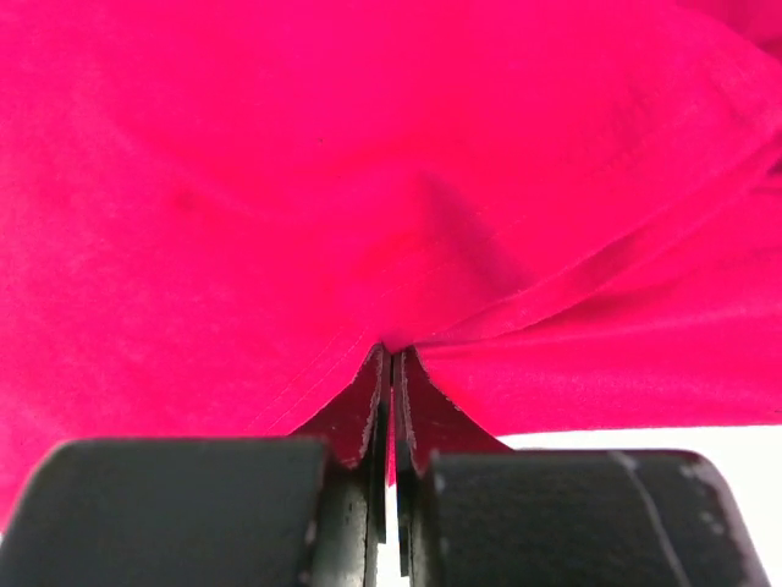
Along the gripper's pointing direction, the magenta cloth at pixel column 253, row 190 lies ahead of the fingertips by 29 millimeters.
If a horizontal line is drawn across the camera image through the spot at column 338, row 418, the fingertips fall above it.
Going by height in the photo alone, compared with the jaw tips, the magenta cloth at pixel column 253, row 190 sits higher.
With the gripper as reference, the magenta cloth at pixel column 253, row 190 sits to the left.
